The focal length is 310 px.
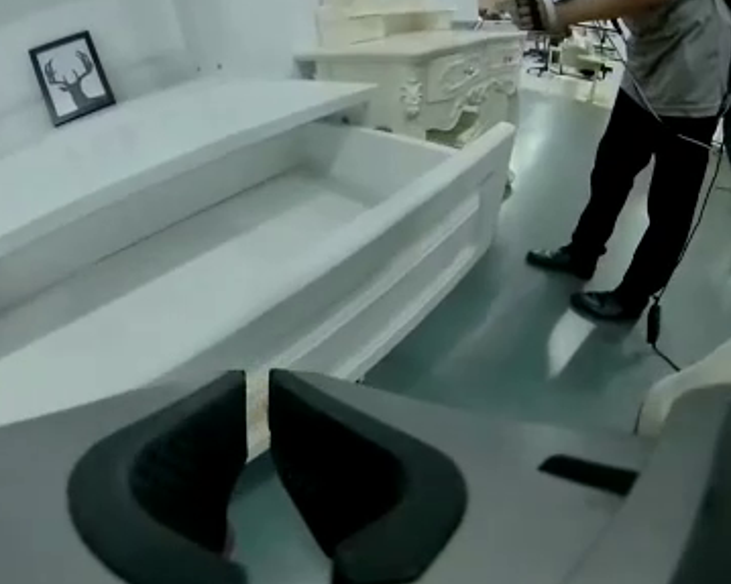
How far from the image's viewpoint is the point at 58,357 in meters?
0.199

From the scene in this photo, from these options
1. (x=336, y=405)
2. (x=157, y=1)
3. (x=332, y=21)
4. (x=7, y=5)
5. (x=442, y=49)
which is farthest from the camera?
(x=332, y=21)

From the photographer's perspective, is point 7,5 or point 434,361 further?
point 434,361

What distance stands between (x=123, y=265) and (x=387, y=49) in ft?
2.733

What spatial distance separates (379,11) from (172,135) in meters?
1.089

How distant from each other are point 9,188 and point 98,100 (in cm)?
42.0

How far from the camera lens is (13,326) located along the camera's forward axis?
0.204 meters

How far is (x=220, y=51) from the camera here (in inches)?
19.01

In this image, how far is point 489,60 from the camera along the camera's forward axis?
975mm

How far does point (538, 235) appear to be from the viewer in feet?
4.860

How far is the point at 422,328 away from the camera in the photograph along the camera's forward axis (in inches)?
43.19

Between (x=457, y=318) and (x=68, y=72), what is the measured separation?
4.446 feet

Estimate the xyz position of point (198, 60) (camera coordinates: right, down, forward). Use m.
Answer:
(-0.391, -0.588, 0.552)

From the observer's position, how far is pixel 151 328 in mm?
240

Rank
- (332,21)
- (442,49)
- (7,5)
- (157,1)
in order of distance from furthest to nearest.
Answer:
(332,21)
(442,49)
(157,1)
(7,5)

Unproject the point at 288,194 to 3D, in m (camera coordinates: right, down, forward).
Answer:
(-0.105, -0.138, 0.412)

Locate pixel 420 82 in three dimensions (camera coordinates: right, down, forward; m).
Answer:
(0.181, -0.540, 0.729)

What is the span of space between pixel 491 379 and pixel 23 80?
1.491 meters

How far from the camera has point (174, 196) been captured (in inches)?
13.27

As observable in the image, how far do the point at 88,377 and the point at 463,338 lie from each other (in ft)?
3.413

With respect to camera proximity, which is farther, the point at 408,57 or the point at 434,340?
the point at 434,340

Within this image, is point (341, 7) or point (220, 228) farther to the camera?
point (341, 7)

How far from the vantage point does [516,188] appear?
5.822ft
